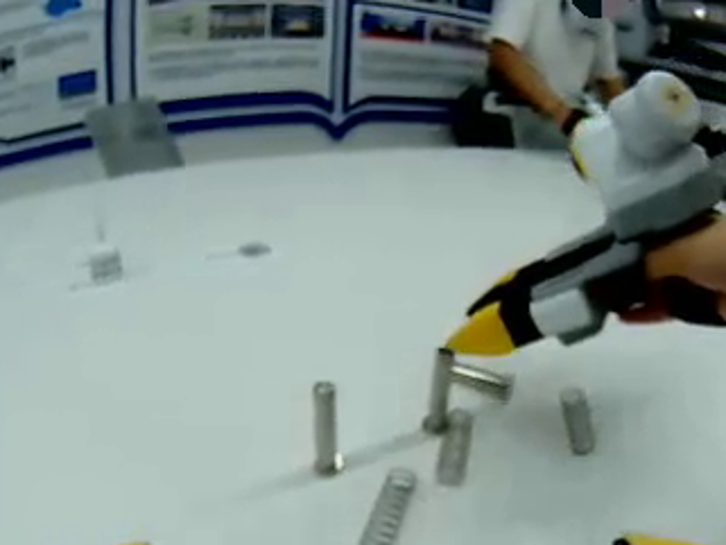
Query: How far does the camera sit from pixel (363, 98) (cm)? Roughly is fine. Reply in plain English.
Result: Measured from the camera, pixel (363, 98) is 239 centimeters away.
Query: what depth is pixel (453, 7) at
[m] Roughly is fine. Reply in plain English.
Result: The depth of pixel (453, 7) is 2.36 meters.
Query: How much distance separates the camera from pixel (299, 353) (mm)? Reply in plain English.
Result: Relative to the camera, pixel (299, 353) sits at a depth of 363 millimeters.
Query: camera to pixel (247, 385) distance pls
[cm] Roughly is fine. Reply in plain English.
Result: The estimated depth of pixel (247, 385) from the camera is 32 centimeters.
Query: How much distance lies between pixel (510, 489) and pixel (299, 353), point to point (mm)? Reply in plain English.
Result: From pixel (510, 489) to pixel (299, 353) it is 189 millimeters.
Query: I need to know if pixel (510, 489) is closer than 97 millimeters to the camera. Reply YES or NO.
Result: NO
